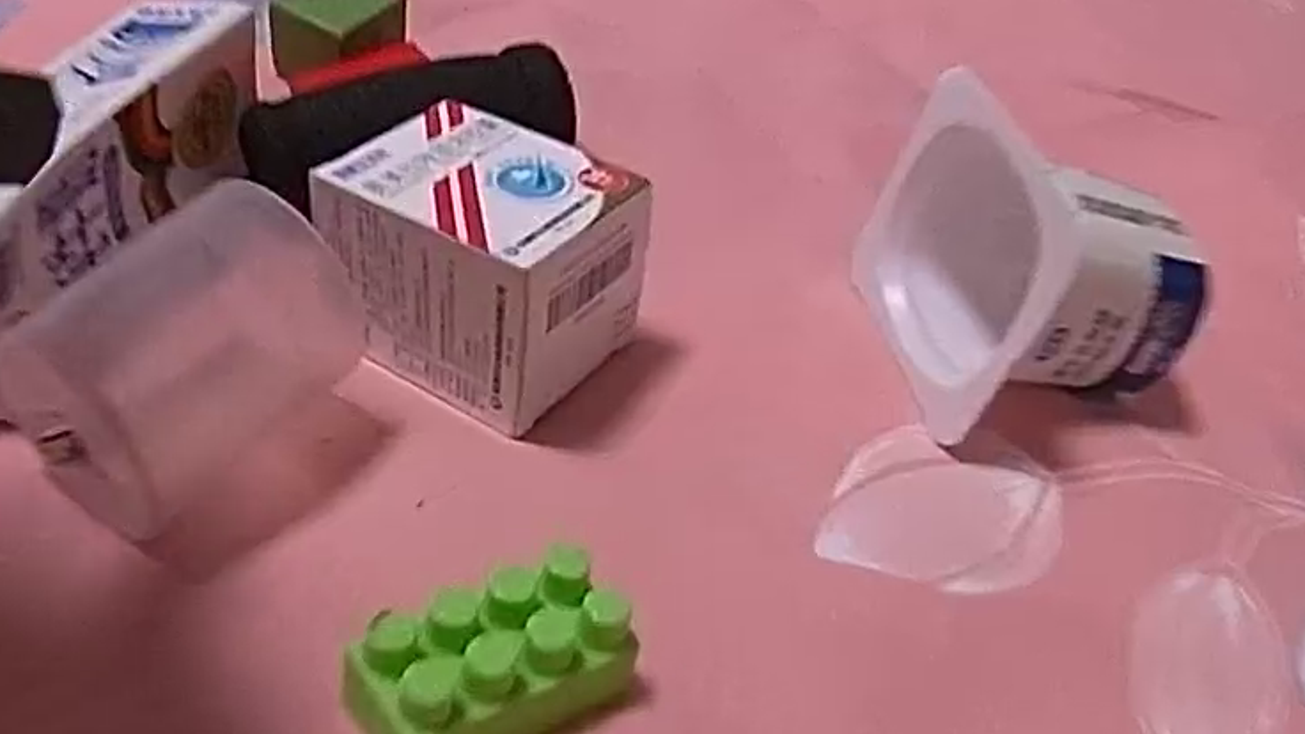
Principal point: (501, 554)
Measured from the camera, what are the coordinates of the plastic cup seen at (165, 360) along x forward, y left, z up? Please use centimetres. 18.9, 5.9, 3.0
